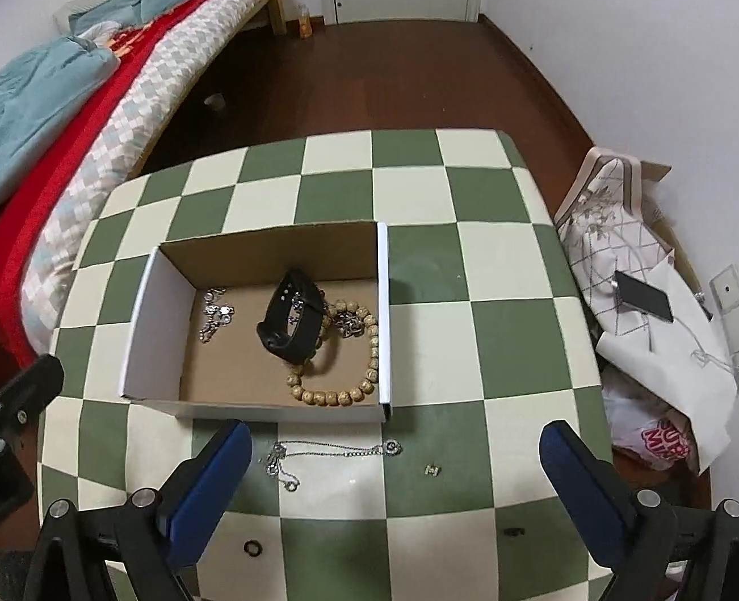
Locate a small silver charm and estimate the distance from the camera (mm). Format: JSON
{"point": [432, 470], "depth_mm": 216}
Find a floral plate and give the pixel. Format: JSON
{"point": null}
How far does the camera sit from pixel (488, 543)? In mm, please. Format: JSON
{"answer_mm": 187}
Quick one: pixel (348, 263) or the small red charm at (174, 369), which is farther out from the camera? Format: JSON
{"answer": null}
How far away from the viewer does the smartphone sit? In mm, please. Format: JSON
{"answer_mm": 508}
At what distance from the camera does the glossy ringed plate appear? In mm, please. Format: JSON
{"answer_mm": null}
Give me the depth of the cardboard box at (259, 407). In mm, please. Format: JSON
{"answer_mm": 178}
